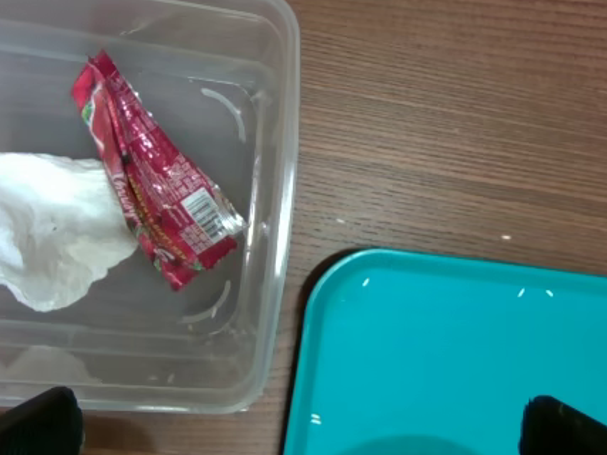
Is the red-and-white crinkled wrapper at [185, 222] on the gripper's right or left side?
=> Left.
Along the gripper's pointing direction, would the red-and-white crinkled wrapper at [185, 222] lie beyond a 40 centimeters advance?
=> No.
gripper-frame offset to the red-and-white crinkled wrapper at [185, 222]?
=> 7.1 centimeters left, then 3.6 centimeters down, then 18.7 centimeters forward.
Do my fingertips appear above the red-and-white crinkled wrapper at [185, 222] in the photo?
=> No.
